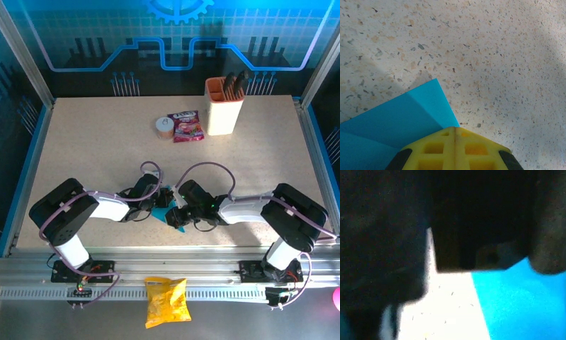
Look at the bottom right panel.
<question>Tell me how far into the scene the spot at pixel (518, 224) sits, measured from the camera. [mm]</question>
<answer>54 mm.</answer>
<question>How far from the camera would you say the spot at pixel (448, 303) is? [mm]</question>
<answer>133 mm.</answer>
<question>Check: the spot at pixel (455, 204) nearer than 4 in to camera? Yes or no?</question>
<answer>Yes.</answer>
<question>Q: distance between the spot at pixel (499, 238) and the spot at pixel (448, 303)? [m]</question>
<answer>0.083 m.</answer>
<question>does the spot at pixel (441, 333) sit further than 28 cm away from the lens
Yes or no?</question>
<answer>No.</answer>
